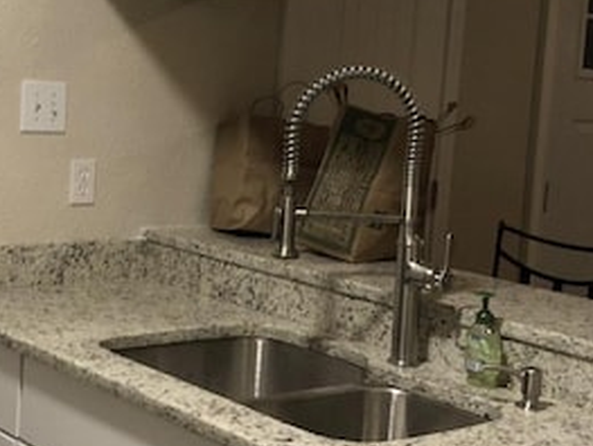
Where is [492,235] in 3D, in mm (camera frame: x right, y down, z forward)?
(651, 40, 3876)

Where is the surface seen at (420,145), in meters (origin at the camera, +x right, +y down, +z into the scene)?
(0.22, -0.14, 2.04)

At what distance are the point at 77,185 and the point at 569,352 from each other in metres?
1.25

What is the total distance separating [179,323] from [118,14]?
2.63 feet

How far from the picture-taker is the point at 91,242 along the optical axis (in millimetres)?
2689

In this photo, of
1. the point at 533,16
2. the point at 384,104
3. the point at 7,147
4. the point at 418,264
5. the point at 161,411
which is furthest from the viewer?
the point at 533,16

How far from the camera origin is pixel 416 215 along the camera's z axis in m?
2.05

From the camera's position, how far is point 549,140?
4.01m

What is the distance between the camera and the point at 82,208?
105 inches

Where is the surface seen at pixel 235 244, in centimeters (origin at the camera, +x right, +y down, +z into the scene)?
(-14, 5, 268)

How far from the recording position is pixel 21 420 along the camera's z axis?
6.97ft

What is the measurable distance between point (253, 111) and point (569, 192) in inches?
64.7

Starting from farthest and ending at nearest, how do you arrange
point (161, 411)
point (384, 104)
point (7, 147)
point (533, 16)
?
point (533, 16) → point (384, 104) → point (7, 147) → point (161, 411)

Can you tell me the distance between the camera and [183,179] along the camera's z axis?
284 cm

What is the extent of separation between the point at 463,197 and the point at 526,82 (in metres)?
0.48

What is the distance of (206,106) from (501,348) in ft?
3.81

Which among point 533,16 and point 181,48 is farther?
point 533,16

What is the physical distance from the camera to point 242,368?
7.81ft

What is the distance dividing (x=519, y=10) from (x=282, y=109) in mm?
1256

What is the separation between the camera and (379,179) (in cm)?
251

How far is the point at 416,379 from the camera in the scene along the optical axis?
200 centimetres

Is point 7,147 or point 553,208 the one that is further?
point 553,208

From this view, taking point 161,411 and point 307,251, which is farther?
point 307,251
